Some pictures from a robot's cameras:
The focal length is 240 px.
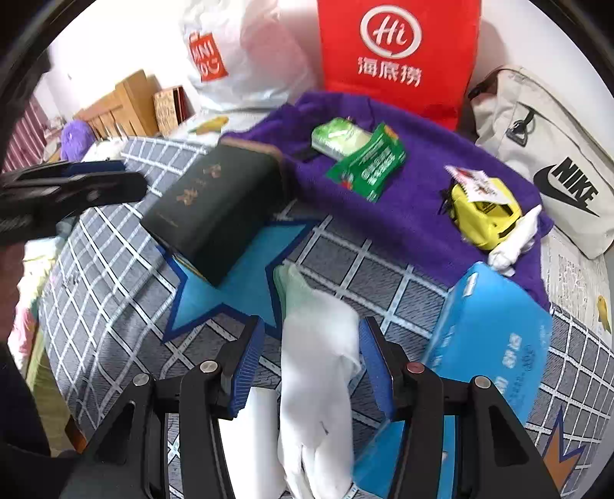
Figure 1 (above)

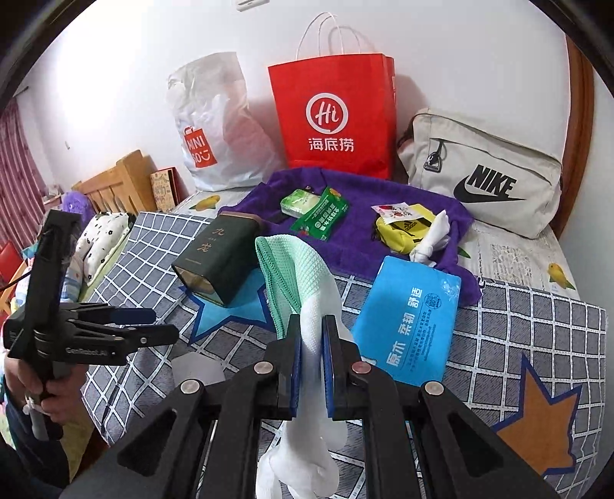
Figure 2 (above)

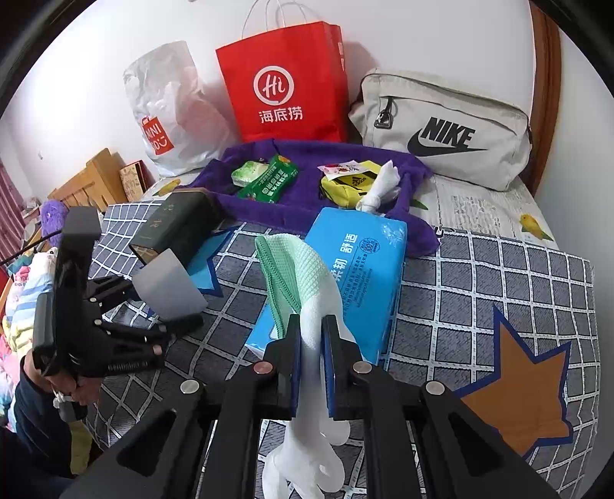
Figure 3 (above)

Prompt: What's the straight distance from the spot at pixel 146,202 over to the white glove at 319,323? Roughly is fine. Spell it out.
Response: Forty-eight centimetres.

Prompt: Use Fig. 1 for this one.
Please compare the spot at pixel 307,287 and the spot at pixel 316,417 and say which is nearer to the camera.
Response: The spot at pixel 316,417.

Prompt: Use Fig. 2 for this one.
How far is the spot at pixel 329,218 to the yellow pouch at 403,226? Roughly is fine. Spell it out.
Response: Twelve centimetres.

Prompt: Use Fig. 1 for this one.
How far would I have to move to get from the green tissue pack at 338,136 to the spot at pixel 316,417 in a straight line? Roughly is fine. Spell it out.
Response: Twenty-six centimetres.

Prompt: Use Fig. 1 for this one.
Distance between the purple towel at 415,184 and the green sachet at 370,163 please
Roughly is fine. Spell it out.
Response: Six centimetres.

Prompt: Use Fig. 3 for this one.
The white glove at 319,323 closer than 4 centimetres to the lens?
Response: No.

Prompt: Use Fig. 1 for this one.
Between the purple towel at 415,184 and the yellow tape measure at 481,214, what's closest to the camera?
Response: The yellow tape measure.

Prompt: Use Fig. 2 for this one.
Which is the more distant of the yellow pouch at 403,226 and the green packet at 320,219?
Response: The green packet.

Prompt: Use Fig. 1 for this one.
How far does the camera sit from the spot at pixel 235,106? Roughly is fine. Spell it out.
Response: Thirty-four centimetres.

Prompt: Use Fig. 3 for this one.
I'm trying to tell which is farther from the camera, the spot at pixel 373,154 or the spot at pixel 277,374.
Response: The spot at pixel 373,154.

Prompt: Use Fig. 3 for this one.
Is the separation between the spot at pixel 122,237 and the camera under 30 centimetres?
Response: No.

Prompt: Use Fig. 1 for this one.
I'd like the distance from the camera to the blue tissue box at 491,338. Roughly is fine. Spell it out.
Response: Ten centimetres.

